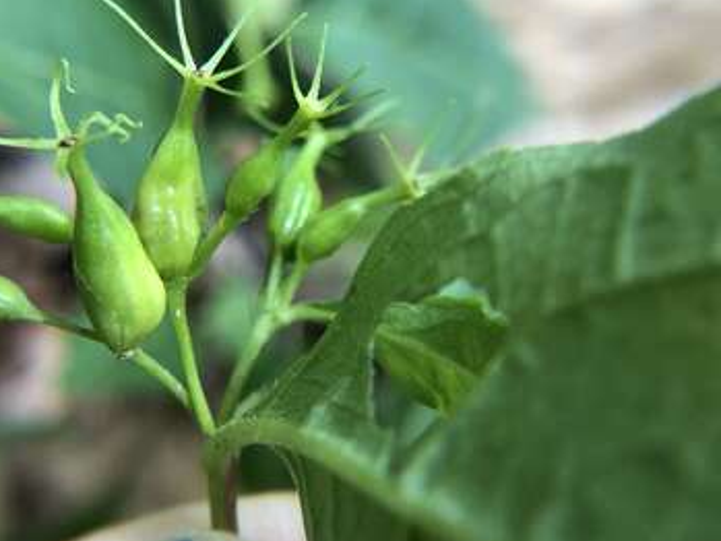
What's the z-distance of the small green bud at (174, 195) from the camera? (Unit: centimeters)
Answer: Approx. 10.9 centimeters
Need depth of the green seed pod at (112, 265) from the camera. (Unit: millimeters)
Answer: Approx. 106 millimeters
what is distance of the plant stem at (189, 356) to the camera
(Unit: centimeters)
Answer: Approx. 10.9 centimeters
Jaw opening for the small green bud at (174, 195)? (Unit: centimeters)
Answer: Approx. 0.4 centimeters
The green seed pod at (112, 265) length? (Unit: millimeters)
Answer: Approx. 11 millimeters
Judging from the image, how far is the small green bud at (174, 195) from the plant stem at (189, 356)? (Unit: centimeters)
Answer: Approx. 0.9 centimeters
